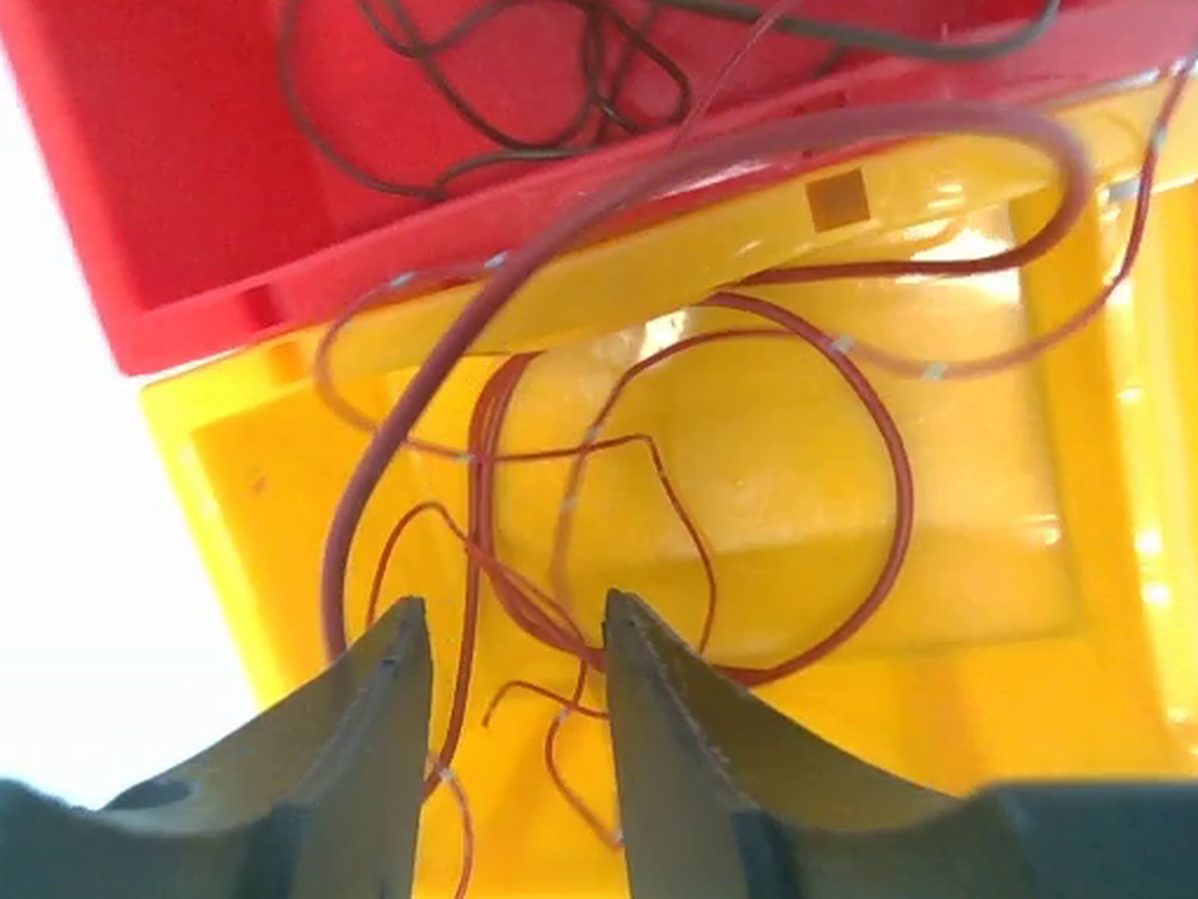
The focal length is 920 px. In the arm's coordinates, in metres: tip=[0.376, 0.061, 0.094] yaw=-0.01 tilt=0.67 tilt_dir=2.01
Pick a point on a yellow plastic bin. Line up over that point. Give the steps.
Yellow plastic bin: at (1065, 630)
Spot straight below the gripper: (623, 490)
Gap right in the picture ≈ 0.098 m
Gap up in the picture ≈ -0.023 m
Picture right, in the arm's axes = (cos(yaw), sin(yaw)) = (cos(-0.01), sin(-0.01)) = (1.000, -0.010)
Picture up, in the arm's axes = (-sin(yaw), cos(yaw)) = (0.010, 1.000)
Move = gap right × picture right + gap up × picture up = 0.098 × (1.000, -0.010) + (-0.023) × (0.010, 1.000) = (0.098, -0.024) m
Target = tip + move = (0.376, 0.061) + (0.098, -0.024) = (0.474, 0.037) m
Distance to move = √(0.098² + (-0.024)²) = 0.101 m
Already lined up (within 0.02 m)? 0.101 ≥ 0.02, so no
